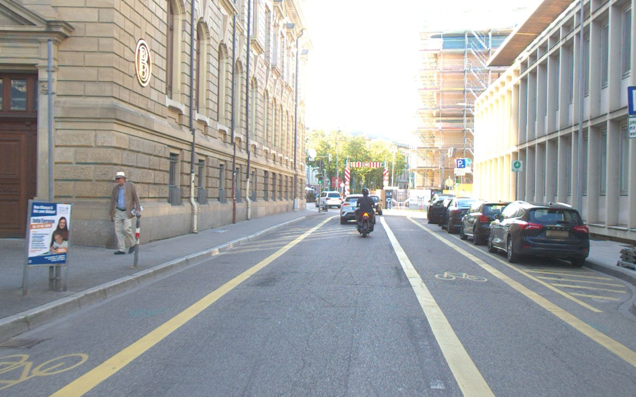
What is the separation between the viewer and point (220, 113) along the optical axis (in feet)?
93.9

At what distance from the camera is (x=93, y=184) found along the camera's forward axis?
1544 centimetres

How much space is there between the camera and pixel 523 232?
15179 millimetres

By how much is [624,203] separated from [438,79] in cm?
5123

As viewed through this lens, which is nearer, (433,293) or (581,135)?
(433,293)

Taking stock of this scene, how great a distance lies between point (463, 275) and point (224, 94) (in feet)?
60.9

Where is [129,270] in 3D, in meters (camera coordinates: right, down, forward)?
(-3.41, 1.24, 11.59)

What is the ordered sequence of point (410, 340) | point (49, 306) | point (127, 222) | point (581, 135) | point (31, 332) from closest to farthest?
point (410, 340), point (31, 332), point (49, 306), point (127, 222), point (581, 135)

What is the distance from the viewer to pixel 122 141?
15.9m

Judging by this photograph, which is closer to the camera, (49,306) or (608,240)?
(49,306)

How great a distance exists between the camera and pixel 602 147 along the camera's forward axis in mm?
23390

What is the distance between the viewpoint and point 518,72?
37196mm

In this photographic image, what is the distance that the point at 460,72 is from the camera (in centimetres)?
6896

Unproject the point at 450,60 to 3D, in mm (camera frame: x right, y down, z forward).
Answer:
(14641, -14556, 70513)

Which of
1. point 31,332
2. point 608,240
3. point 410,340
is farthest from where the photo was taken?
point 608,240

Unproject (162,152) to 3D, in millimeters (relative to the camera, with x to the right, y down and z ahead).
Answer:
(-4643, -1321, 19091)

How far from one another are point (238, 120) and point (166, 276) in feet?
68.2

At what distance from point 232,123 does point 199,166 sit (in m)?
5.21

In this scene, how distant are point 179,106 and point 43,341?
1471cm

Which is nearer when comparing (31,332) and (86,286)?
(31,332)

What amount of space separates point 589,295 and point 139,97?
12.2m

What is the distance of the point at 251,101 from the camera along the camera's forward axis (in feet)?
120

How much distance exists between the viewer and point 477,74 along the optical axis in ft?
229
